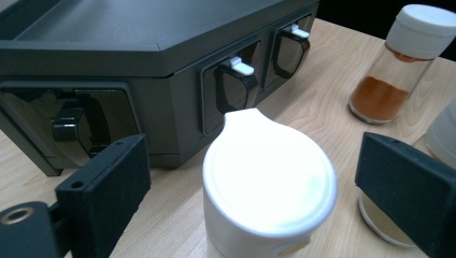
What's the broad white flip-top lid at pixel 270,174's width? 71 millimeters
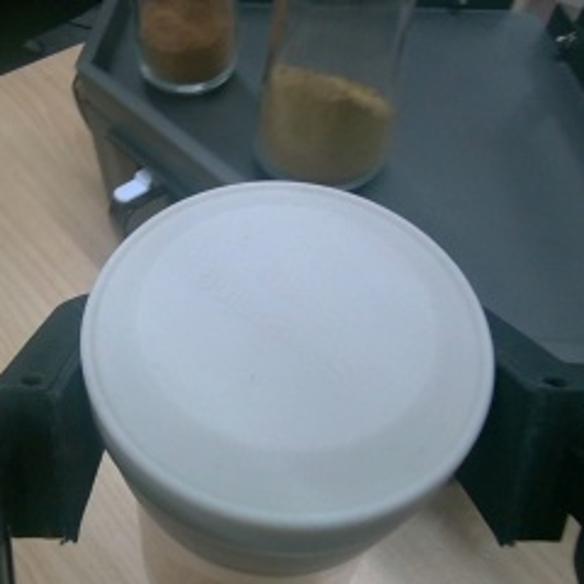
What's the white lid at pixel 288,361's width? 58 millimeters
